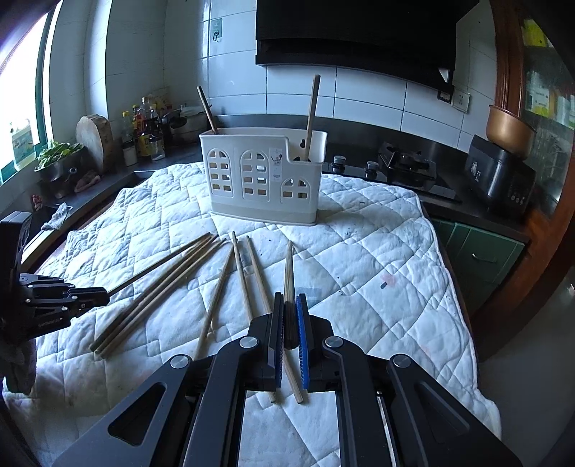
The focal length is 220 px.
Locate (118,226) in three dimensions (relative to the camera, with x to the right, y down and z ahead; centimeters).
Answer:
(-33.9, -3.7, 35.3)

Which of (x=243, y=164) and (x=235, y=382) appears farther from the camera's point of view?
(x=243, y=164)

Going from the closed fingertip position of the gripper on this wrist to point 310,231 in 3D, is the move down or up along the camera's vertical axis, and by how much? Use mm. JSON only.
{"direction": "up", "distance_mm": 58}

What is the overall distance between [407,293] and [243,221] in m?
0.28

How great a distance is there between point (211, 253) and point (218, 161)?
0.14 meters

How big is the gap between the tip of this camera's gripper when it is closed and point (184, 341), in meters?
0.14

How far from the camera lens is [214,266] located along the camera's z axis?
0.923 feet

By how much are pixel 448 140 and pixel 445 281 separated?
966 millimetres

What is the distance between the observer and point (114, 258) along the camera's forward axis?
280 mm

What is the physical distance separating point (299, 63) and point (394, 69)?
0.41m

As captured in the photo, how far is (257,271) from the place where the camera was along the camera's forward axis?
0.896 feet

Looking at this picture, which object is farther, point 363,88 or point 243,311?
point 363,88

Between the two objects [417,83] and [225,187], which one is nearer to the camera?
[225,187]

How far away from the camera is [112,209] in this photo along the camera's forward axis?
0.41 metres

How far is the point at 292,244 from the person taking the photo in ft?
1.01

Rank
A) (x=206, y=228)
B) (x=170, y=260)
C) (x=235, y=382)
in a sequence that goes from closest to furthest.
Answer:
1. (x=235, y=382)
2. (x=170, y=260)
3. (x=206, y=228)

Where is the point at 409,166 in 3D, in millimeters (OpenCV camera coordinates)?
(446, -284, 681)

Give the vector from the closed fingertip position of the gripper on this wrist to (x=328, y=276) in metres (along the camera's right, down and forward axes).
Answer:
(0.052, 0.003, 0.145)

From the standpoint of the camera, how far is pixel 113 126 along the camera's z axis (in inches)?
27.85

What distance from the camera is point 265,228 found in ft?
1.16

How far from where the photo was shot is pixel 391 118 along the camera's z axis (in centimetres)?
83.0

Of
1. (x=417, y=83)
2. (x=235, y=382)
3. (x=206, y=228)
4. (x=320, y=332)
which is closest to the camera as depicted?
(x=235, y=382)

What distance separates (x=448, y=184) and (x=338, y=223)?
2.081 ft

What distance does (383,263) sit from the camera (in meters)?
0.29

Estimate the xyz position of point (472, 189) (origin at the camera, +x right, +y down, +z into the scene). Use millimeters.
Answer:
(732, -219, 622)

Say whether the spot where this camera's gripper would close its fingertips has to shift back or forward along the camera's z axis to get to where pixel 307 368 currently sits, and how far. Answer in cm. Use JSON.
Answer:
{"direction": "back", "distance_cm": 5.9}

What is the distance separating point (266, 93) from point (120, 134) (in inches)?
30.12
